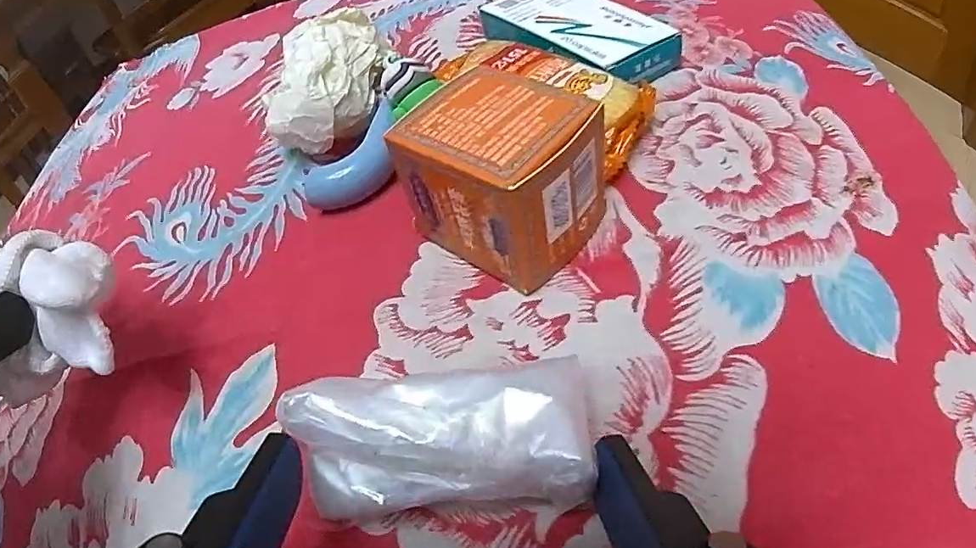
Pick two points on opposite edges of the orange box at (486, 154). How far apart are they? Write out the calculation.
True size ≈ 6.6 cm
Opposite edges: (412, 112), (600, 219)
Apparent size = sqrt((600 - 412)^2 + (219 - 112)^2) = 216 px
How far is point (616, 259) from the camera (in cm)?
15.7
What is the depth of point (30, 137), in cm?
97.8
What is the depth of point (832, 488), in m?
0.10
